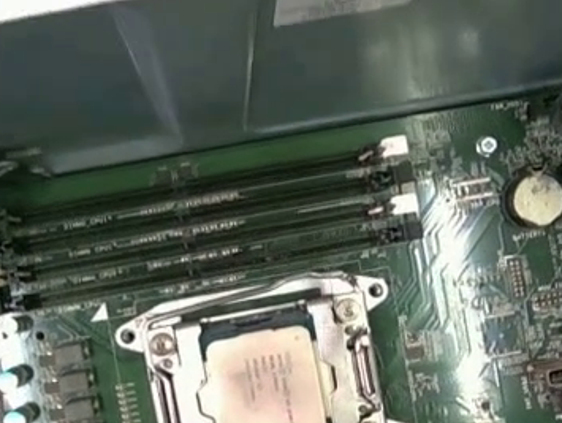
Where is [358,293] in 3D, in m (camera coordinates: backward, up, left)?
(-0.233, -0.031, -0.029)

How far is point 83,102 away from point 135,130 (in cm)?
3.6

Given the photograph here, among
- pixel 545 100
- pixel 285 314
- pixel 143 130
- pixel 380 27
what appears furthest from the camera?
pixel 545 100

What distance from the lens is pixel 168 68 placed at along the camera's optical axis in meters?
0.16

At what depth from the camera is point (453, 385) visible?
237 mm

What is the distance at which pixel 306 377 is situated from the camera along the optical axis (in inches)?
8.86

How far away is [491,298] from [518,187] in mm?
43

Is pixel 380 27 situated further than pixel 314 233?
No

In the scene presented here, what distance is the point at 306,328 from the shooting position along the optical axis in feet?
0.74

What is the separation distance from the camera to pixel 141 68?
0.505ft

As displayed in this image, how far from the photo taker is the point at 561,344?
243 mm

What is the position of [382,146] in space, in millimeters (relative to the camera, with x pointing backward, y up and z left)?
(-229, 22, -36)

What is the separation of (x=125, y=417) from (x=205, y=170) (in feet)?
0.32

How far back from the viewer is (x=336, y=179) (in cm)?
24.0

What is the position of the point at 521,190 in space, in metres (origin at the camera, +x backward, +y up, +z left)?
(-0.242, 0.007, -0.090)

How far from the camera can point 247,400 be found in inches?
8.77

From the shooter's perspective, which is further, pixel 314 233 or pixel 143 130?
pixel 314 233

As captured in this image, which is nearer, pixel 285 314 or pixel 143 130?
pixel 143 130

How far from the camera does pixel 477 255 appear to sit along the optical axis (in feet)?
0.80

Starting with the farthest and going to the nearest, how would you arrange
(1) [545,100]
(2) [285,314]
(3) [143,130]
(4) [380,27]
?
(1) [545,100]
(2) [285,314]
(3) [143,130]
(4) [380,27]

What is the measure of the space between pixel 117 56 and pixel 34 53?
0.060ft

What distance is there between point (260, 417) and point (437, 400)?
6.9 cm

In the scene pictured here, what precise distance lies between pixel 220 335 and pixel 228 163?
6.4 centimetres
